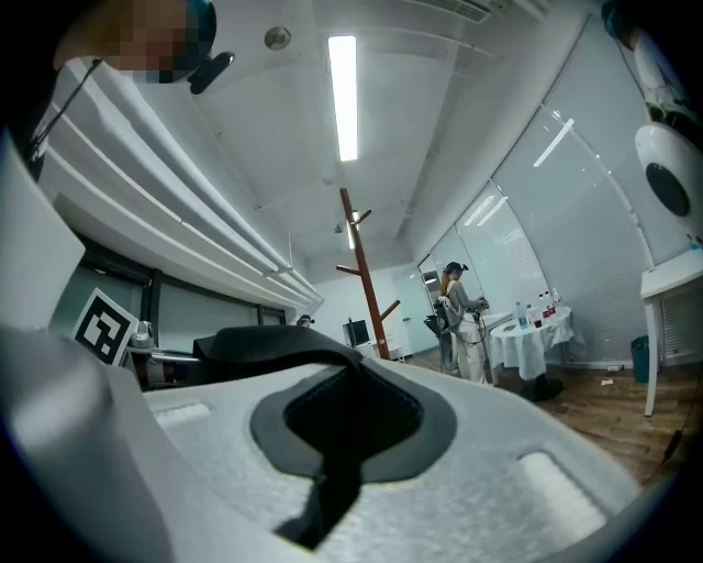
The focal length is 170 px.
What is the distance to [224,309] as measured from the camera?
6.125ft

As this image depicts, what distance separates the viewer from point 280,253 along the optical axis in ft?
10.133

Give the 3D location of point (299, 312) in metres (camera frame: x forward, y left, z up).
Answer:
(3.648, 1.259, -0.804)

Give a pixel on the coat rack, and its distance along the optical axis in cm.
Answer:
(364, 275), 60.0 cm

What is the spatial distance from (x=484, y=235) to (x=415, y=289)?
2.695 meters

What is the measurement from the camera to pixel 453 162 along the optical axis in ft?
7.238

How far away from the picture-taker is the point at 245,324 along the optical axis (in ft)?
7.256

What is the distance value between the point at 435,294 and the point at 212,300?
4.739 metres

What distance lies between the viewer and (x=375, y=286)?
15.323ft

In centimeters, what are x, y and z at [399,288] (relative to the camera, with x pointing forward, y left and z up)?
(461.2, -128.0, -31.0)

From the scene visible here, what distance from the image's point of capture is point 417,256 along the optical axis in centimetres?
446.5

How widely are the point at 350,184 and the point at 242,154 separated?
178.7 cm

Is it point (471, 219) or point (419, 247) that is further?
point (419, 247)

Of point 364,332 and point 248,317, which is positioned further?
point 364,332

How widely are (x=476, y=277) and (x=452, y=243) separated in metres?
0.843

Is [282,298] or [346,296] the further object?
[346,296]

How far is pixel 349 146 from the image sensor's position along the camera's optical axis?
1.497 meters

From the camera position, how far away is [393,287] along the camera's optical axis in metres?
4.628
